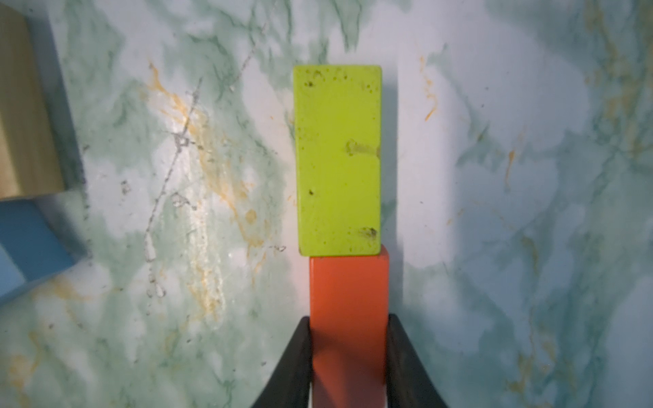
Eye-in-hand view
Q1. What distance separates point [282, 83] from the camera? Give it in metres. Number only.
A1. 0.088

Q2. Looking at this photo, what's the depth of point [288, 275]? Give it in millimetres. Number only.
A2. 96

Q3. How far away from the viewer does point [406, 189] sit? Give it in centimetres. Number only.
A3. 9.5

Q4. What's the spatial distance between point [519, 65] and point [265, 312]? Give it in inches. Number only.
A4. 5.6

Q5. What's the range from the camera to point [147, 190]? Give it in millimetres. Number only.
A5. 89

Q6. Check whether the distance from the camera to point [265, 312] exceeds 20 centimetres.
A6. No

